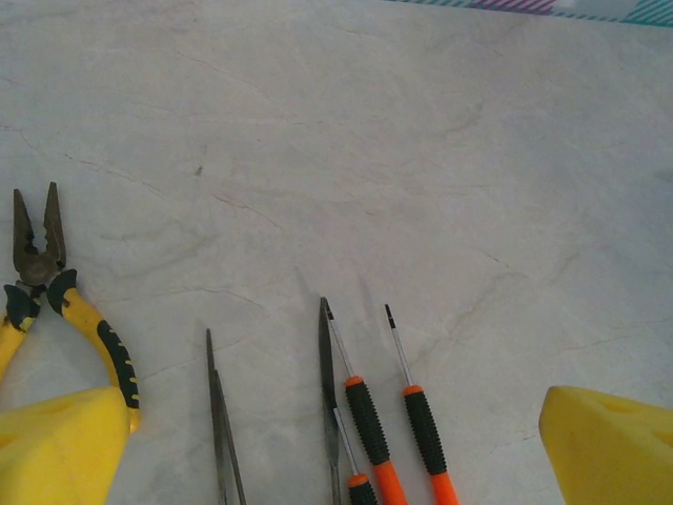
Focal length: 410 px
Q1. Compared with the pliers at 65,307, is the surface at 33,121 farther from the camera? True or false?
A1. True

Q2. Please report the distance between the lens and the surface at 60,406. Use inches. Roughly is fine. Reply in plain English.
A2. It's 3 inches away.

Q3. Which is closer to the camera if you compare the surface at 135,470 and the surface at 111,271? Reply in plain English.
A3. The surface at 135,470, by the look of it.

Q4. Which is nearer to us in this shot, the surface at 81,310 or the surface at 158,215? Reply in plain English.
A4. The surface at 81,310 is in front.

Q5. The surface at 406,197 — depth, in inches? Roughly is fine. Reply in plain English.
A5. 12 inches from the camera.

